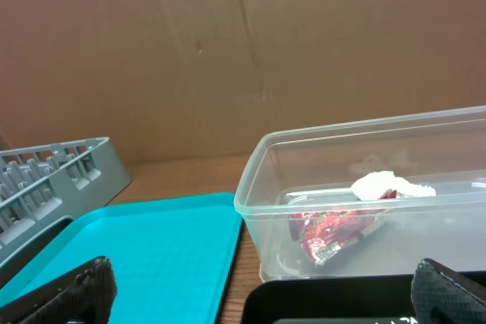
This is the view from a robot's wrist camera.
Aligning the TCP with the teal tray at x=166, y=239 requires a shift to the left.
Judging by eye, the teal tray is 0.44 m from the camera.
